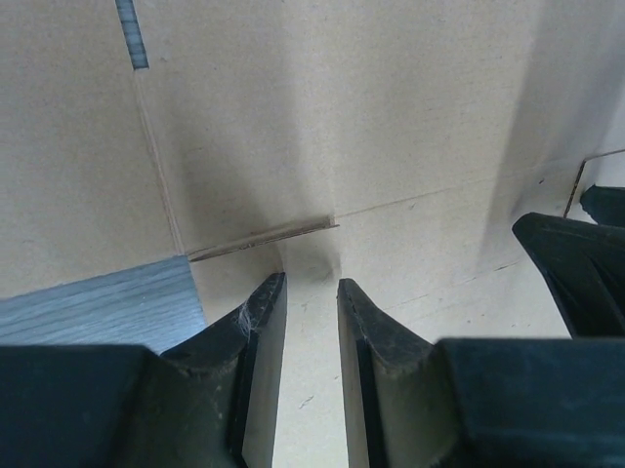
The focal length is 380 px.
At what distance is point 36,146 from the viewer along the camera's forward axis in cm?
10.0

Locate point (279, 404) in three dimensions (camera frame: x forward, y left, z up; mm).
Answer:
(195, 17, -86)

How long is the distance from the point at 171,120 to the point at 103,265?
0.173ft

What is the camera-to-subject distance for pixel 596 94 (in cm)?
17.5

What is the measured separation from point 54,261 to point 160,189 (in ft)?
0.129

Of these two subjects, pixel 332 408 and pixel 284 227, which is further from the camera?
pixel 332 408

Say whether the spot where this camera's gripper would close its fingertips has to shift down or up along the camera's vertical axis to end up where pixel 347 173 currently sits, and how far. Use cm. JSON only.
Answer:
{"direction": "up", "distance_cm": 4.0}

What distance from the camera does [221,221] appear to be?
0.132 metres

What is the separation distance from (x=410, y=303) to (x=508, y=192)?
0.072 m

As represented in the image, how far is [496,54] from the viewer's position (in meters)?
0.142

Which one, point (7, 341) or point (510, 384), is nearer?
point (510, 384)

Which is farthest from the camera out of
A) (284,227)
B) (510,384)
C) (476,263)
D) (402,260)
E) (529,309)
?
(529,309)

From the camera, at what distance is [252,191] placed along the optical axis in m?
0.131

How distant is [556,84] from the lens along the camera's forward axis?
0.162m

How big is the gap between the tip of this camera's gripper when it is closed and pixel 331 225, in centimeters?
2.3

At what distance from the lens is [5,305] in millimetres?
118

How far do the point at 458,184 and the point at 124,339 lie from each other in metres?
0.149

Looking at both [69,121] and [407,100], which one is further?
[407,100]

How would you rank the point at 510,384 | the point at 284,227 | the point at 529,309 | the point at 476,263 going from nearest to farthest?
the point at 510,384 → the point at 284,227 → the point at 476,263 → the point at 529,309

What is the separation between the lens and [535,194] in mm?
193

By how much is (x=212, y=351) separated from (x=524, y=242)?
0.166 meters

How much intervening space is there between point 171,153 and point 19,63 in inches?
1.58

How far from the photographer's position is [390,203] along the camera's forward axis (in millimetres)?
158

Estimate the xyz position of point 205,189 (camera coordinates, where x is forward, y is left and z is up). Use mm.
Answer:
(124, 35, 15)

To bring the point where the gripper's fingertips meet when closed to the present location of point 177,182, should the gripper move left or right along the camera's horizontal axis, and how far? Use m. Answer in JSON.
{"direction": "left", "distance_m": 0.040}

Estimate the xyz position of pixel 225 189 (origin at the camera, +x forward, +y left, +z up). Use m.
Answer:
(0.127, 0.029, 0.015)

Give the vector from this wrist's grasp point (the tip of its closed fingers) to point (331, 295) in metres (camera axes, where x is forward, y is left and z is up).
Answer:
(0.021, -0.010, -0.010)
